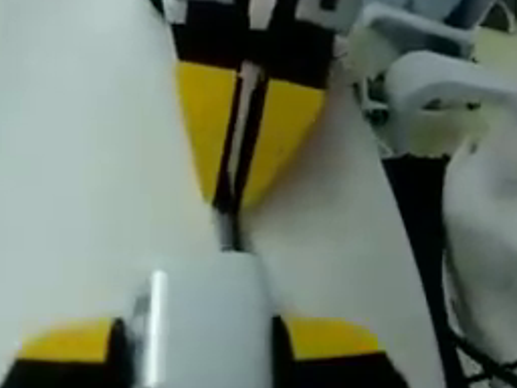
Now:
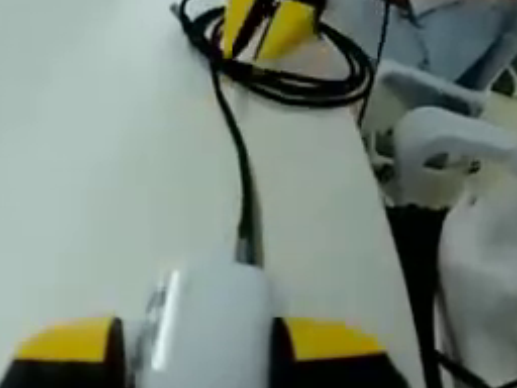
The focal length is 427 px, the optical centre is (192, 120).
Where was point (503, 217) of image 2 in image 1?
[508, 166]
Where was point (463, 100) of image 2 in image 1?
[453, 39]
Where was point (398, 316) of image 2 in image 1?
[410, 295]
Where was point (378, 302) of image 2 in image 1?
[387, 281]
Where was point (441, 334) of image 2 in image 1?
[450, 292]
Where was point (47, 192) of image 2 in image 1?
[19, 194]
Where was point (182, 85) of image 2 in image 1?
[154, 56]
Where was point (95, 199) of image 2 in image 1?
[71, 195]
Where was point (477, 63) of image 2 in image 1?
[464, 0]
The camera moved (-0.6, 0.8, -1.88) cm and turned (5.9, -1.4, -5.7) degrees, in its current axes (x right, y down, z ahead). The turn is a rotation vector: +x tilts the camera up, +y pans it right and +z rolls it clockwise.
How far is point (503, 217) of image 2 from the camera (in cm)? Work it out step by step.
In image 1: (508, 166)
Lens distortion: too large to triangulate
Depth by eye ≈ 25.6 cm
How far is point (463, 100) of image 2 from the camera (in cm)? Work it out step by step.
In image 1: (453, 39)
Lens distortion: too large to triangulate
Depth by eye ≈ 71.7 cm
